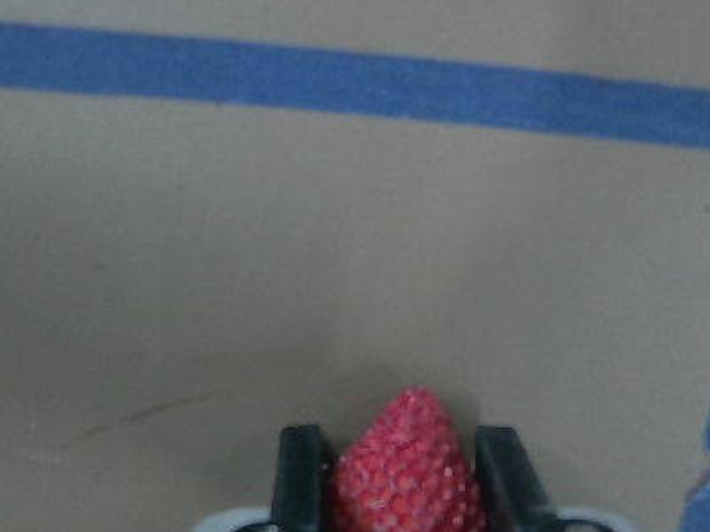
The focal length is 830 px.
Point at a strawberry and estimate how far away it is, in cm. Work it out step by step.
Pixel: (407, 513)
Edge pixels: (330, 509), (483, 511)
Size in pixels = √((483 − 330)² + (511 − 509)²) = 153 px
True size ≈ 2.5 cm
Distance from the camera = focal length × true size / size in pixels = 830 × 2.5 / 153 = 13.6 cm
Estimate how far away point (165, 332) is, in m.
0.147
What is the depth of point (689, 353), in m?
0.155
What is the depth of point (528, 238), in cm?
14.5
